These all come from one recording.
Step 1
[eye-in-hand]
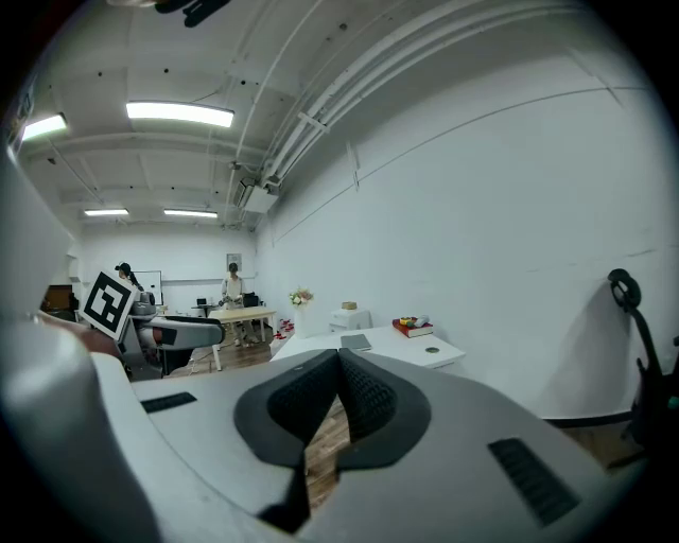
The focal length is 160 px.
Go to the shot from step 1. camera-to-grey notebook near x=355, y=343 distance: 0.86 m
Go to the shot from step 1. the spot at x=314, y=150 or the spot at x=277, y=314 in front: the spot at x=314, y=150
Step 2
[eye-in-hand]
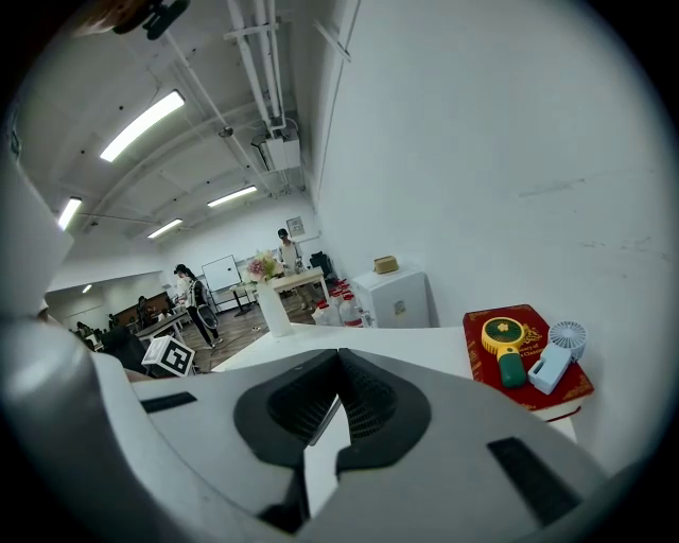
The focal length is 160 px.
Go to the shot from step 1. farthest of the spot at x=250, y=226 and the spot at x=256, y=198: the spot at x=250, y=226
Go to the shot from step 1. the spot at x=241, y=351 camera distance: 2.65 m
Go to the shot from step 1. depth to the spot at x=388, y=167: 1.31 m
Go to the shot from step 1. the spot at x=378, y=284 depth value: 1.45 m
